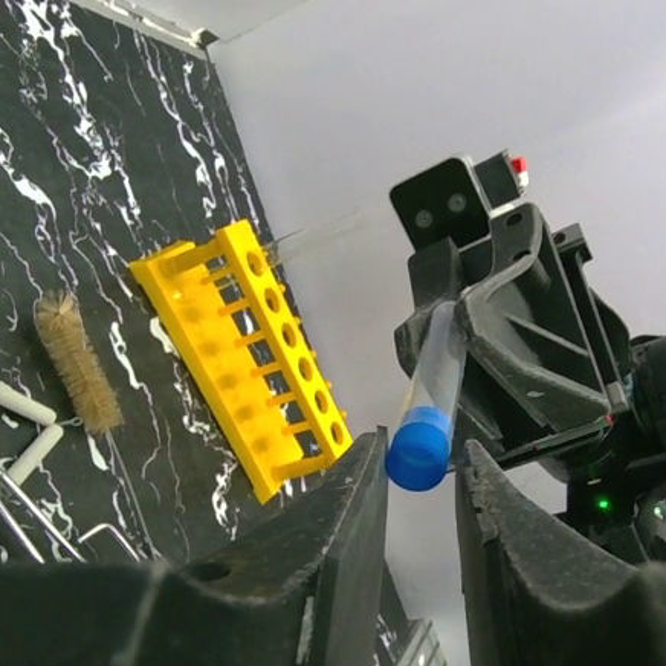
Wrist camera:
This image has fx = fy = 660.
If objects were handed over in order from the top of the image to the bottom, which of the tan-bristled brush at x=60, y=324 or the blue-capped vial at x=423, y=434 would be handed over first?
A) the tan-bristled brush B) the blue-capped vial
A) the tan-bristled brush
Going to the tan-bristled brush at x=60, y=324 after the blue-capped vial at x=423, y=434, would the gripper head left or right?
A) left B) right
A) left
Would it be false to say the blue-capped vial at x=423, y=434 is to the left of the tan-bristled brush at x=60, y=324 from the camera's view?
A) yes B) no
A) yes
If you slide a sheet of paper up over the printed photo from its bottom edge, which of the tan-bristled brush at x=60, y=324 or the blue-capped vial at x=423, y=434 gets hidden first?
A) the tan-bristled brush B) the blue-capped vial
B) the blue-capped vial
